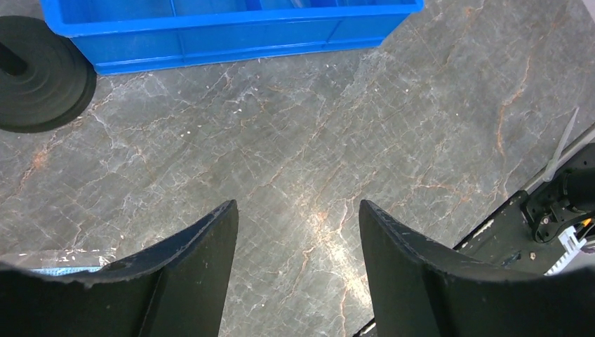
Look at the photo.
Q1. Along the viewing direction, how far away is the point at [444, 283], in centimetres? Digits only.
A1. 6.1

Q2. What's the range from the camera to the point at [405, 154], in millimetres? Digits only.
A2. 395

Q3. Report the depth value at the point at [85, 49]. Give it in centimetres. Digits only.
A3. 25.8

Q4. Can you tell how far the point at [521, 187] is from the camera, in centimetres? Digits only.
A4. 44.6

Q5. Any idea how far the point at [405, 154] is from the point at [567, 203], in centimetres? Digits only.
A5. 27.4

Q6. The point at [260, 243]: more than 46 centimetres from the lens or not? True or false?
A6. false

